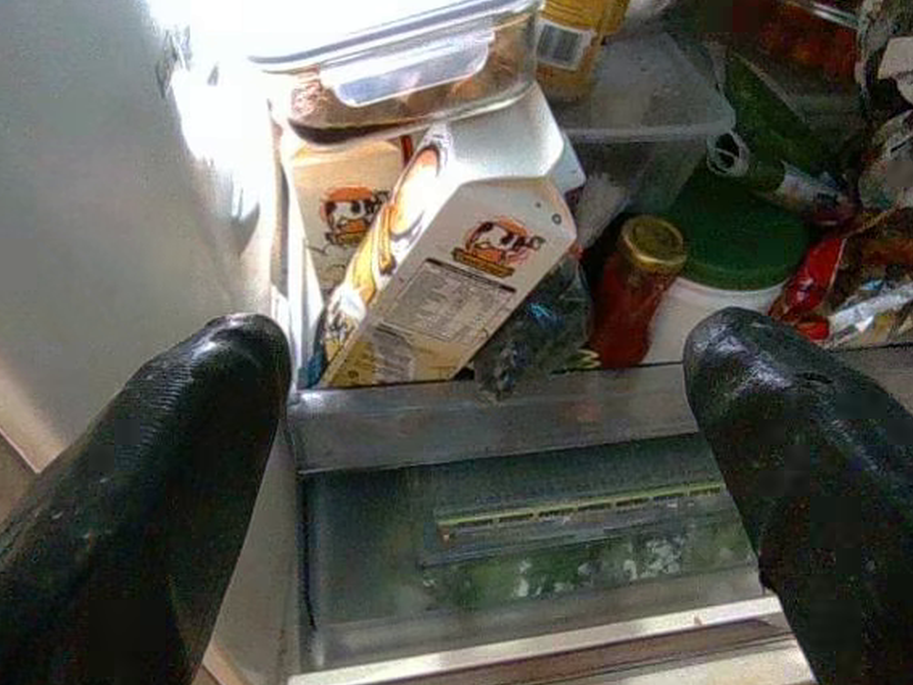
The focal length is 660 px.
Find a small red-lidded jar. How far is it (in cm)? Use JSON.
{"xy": [636, 282], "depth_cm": 36.4}
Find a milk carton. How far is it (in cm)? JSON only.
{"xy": [440, 260], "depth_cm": 31.4}
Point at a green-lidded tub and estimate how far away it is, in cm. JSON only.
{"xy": [757, 244], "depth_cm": 38.0}
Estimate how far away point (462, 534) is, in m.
0.45
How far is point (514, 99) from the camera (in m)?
0.30
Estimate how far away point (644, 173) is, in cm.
36.5
